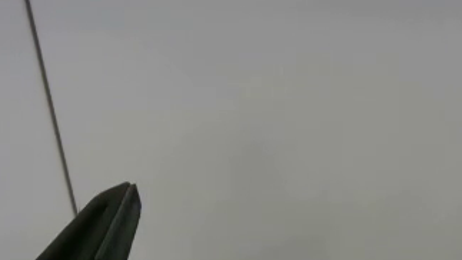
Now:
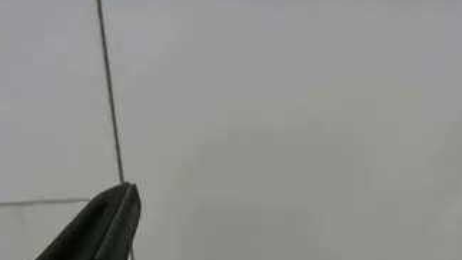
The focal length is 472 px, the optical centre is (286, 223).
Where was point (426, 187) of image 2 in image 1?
[451, 237]
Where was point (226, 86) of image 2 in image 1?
[207, 135]
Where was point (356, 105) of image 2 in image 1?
[369, 149]
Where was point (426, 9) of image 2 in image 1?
[457, 32]
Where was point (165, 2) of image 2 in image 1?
[122, 35]
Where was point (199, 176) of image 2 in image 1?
[178, 240]
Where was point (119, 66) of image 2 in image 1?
[68, 116]
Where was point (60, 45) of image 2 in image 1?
out of view
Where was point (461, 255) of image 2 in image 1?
out of view
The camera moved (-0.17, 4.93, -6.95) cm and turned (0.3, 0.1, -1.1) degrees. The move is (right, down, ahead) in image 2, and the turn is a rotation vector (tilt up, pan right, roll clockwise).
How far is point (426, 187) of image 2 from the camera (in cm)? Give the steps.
In image 1: (451, 237)
Lens distortion: small
Corrected for the turn = (451, 237) rotated by (-0.3, -0.1, 1.1) degrees = (450, 243)
Shift in y = 243 - 187 = 56 px
Pixels from centre = 243 - 223 = 20 px
Depth = (focal length × move down - pixels from centre × move ahead) / shift = (472 × 4.93 - 20 × (-6.95)) / 56 = (2326.96 - (-139)) / 56 = 2465.96 / 56 = 44.0 cm
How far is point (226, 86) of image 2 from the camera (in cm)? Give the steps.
In image 1: (207, 135)
Lens distortion: small
Corrected for the turn = (207, 135) rotated by (-0.3, -0.1, 1.1) degrees = (208, 136)
Shift in y = 136 - 86 = 50 px
Pixels from centre = 136 - 223 = -87 px
Depth = (focal length × move down - pixels from centre × move ahead) / shift = (472 × 4.93 - (-87) × (-6.95)) / 50 = (2326.96 - 604.65) / 50 = 1722.31 / 50 = 34.4 cm
